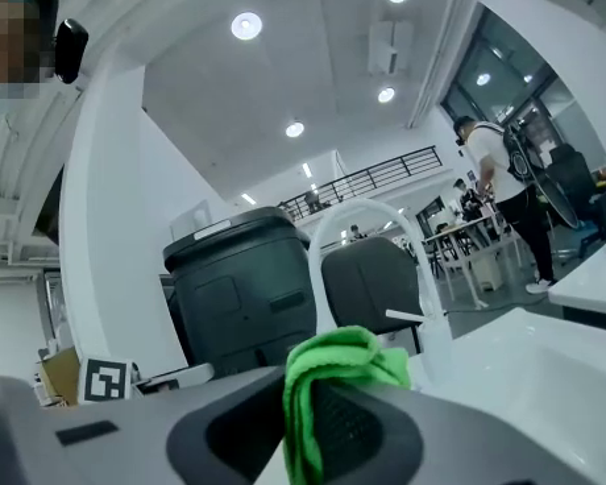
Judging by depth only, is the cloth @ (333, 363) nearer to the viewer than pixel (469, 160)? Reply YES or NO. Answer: YES
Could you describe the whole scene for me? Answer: This is a wide-angle view of a bright, high-ceilinged workspace with white walls, round ceiling lights and an upper level behind a railing. In the foreground a gripper holds a green cloth, with a large dark bin and a dark chair behind it. To the right, a person in a white top and dark trousers stands near tables, and large windows are visible behind.
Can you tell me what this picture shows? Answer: A gripper holds a green cloth near a white sink-like surface in a bright indoor space, with a person standing in the background.
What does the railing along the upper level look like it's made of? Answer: Dark metal bars
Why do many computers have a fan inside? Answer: The fan moves air to carry heat away from parts such as the processor.
